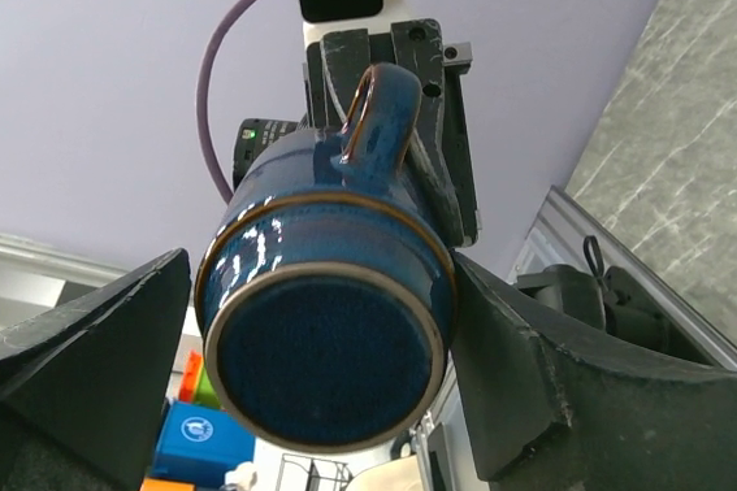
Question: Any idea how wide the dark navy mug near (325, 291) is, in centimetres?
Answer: Roughly 5.7 centimetres.

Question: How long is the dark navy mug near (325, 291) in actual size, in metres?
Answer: Roughly 0.085 metres.

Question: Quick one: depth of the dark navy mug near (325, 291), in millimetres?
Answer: Roughly 99 millimetres.

